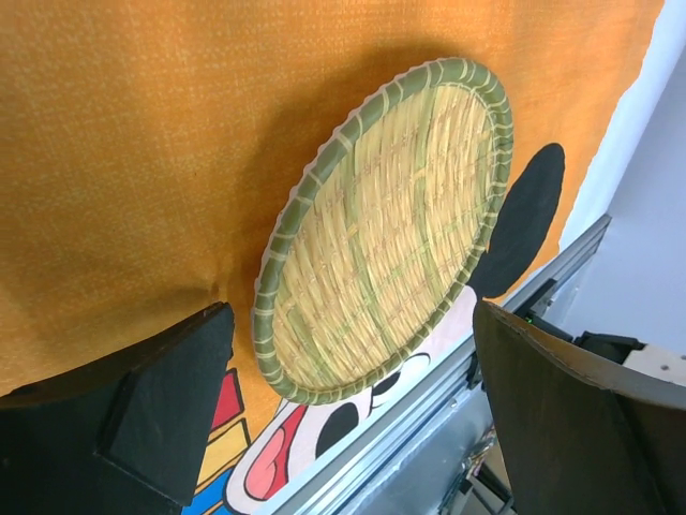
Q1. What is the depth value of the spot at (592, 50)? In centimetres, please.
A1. 29.7 centimetres

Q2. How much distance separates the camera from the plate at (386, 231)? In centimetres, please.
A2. 21.0 centimetres

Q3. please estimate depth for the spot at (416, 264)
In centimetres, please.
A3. 24.6 centimetres

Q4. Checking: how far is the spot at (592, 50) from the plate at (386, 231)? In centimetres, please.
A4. 22.4 centimetres

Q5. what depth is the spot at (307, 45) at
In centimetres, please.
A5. 13.2 centimetres

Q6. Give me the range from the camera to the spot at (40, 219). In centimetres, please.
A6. 10.3 centimetres

